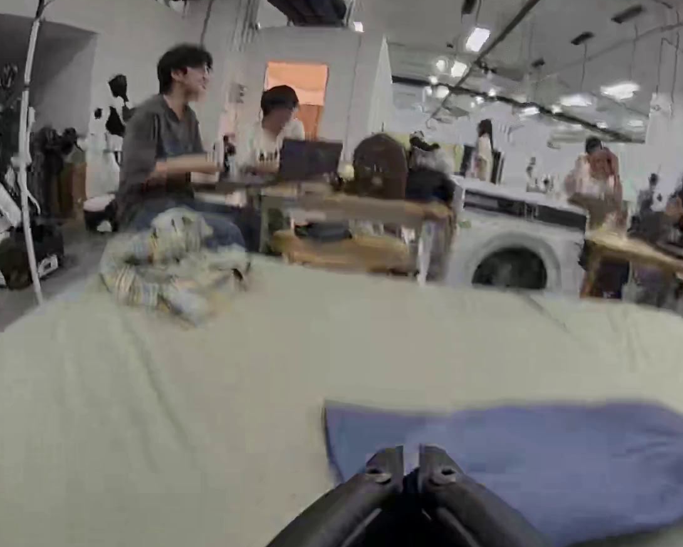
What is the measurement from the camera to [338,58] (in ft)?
18.00

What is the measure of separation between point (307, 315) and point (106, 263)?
50.6 cm

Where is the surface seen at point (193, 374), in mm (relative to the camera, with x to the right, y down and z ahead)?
(-231, 150, 512)

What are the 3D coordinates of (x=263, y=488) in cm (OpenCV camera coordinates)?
(-9.3, 22.8, 33.9)

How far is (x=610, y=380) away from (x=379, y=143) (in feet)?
3.92

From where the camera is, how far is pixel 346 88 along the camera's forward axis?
567.6 cm

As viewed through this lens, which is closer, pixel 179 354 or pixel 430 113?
pixel 179 354

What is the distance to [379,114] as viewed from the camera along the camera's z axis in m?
6.49

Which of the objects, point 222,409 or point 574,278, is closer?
point 222,409

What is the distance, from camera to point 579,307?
3.082ft

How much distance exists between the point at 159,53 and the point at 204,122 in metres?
1.41

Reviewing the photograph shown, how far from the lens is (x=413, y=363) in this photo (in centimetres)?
60.8

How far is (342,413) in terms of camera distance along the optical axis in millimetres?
464

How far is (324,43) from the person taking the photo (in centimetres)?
541.2

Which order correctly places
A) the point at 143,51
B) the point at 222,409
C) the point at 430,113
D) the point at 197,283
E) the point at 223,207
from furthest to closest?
the point at 430,113 > the point at 143,51 > the point at 223,207 > the point at 197,283 > the point at 222,409

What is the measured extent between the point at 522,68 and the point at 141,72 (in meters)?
7.72

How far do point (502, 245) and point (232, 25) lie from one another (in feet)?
19.28

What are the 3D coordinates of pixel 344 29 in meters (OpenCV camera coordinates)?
(-0.123, -4.223, 5.314)

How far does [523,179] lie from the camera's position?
7519 mm

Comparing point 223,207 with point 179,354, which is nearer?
point 179,354

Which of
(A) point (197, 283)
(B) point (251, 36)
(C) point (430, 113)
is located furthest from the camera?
(C) point (430, 113)

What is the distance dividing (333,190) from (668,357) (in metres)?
1.33

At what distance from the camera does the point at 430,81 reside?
708.9 cm
